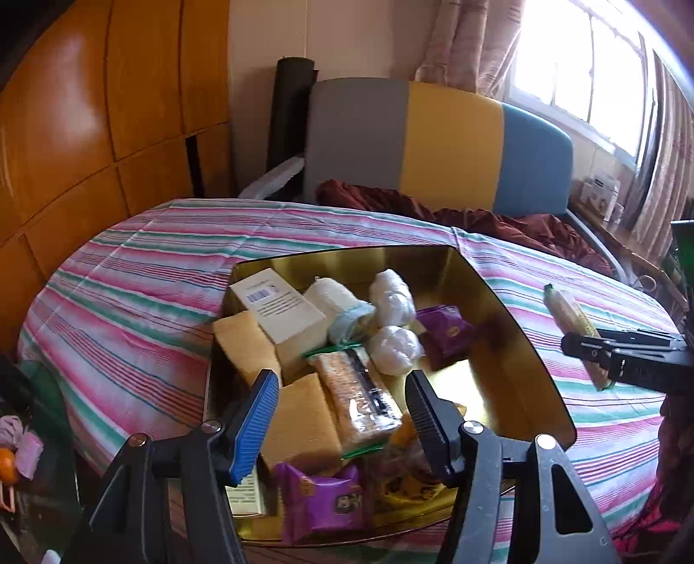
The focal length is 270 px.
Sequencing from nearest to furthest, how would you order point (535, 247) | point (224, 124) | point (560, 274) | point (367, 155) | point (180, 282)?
point (180, 282) < point (560, 274) < point (535, 247) < point (367, 155) < point (224, 124)

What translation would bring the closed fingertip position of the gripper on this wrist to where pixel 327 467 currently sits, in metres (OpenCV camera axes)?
(-0.009, 0.074, 0.022)

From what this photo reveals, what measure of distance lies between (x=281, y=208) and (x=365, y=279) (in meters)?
0.286

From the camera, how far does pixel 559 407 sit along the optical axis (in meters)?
0.159

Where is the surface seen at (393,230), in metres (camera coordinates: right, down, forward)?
(0.091, -0.126, 0.449)

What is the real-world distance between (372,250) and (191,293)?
0.248m

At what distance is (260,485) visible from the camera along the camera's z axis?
14.2 cm

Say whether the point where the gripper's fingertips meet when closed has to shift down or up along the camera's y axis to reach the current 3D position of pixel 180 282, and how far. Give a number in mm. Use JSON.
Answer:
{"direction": "up", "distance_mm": 65}

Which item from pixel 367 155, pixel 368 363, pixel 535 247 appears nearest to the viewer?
pixel 368 363

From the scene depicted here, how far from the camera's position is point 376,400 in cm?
19.2

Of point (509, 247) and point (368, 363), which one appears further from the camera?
point (509, 247)

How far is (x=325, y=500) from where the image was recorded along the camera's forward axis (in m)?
0.127

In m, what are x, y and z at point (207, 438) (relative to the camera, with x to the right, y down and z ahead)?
(-0.041, 0.041, 0.066)

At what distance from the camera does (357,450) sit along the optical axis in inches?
6.50

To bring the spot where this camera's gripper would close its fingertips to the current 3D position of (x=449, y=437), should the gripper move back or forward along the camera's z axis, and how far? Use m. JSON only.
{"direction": "back", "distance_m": 0.061}

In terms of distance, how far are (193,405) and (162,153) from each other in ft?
3.235

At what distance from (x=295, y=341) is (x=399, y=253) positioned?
17.7 centimetres

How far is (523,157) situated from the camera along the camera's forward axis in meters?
0.731

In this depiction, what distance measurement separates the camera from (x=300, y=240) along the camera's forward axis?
1.378ft

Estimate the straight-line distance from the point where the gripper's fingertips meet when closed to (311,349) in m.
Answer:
0.107

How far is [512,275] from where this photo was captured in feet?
1.217

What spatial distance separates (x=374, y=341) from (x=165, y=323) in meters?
0.253

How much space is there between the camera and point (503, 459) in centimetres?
6.2

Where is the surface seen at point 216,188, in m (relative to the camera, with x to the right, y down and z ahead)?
(-0.613, -0.559, 1.118)

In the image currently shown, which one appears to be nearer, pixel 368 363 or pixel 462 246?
pixel 368 363

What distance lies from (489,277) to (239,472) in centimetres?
41.3

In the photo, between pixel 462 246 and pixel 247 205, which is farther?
pixel 247 205
